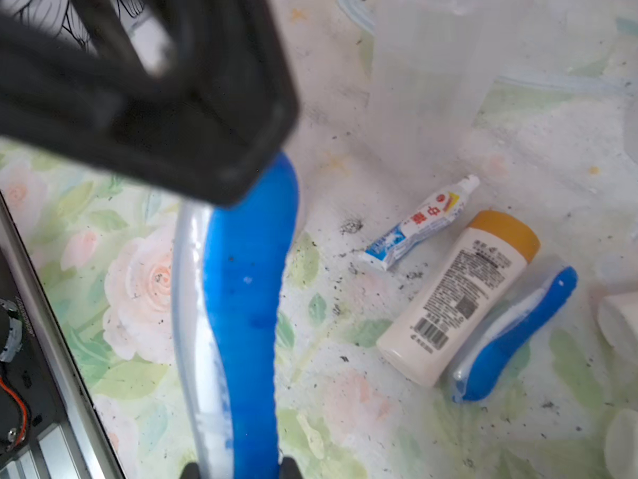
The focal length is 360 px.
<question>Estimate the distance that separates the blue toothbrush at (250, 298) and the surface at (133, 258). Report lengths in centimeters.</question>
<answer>about 25.6 centimetres</answer>
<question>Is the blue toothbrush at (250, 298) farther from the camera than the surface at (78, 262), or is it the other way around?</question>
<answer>the surface at (78, 262)</answer>
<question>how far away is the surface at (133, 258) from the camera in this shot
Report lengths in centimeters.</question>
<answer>about 28.2 centimetres</answer>
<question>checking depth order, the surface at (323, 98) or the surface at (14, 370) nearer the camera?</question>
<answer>the surface at (14, 370)</answer>
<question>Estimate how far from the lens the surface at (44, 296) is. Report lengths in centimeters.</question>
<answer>about 27.3 centimetres</answer>
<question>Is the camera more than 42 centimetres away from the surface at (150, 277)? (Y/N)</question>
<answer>N</answer>
